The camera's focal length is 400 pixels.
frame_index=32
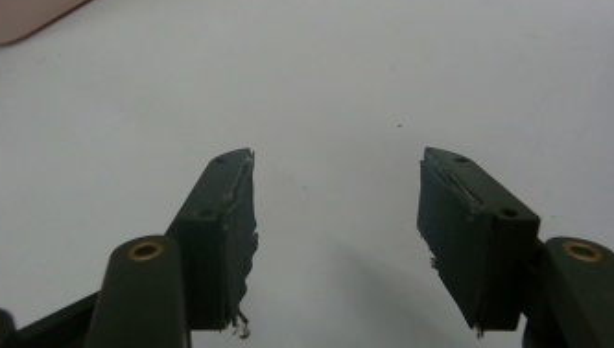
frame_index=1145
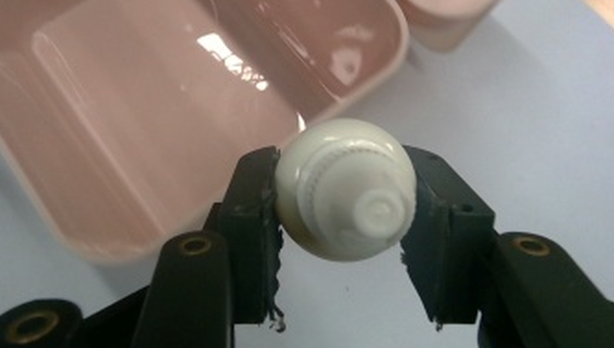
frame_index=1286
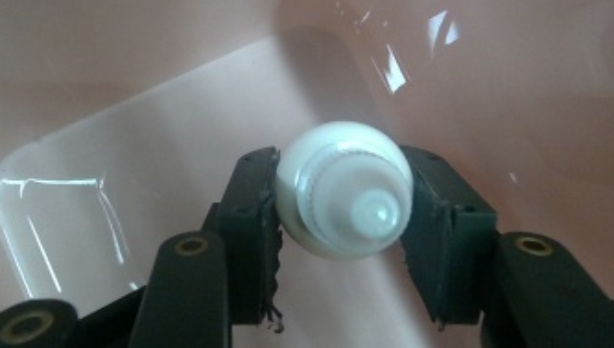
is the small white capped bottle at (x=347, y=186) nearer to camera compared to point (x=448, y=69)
yep
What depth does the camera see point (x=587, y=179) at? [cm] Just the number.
15.5
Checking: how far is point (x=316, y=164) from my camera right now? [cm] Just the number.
8.2
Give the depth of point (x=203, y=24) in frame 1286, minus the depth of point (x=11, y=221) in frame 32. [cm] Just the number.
-3.3
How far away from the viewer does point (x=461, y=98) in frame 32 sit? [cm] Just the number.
18.0
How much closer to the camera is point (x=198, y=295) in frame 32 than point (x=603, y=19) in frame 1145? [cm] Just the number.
25.2
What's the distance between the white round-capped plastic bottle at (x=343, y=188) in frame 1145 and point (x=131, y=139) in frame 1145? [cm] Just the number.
23.4
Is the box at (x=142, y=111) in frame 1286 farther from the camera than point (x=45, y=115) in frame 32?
nope
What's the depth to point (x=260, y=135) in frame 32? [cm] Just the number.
17.5
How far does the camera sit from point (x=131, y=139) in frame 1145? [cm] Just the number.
27.3
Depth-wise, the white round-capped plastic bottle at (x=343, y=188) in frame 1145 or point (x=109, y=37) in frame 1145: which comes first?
white round-capped plastic bottle at (x=343, y=188) in frame 1145
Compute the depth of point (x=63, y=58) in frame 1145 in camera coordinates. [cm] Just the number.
28.0
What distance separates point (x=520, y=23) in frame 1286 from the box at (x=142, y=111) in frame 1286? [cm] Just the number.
15.1
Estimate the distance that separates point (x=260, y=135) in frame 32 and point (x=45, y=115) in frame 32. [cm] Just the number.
11.4
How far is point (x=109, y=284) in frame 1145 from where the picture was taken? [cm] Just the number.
25.2
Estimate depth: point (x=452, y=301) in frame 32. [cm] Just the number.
12.5
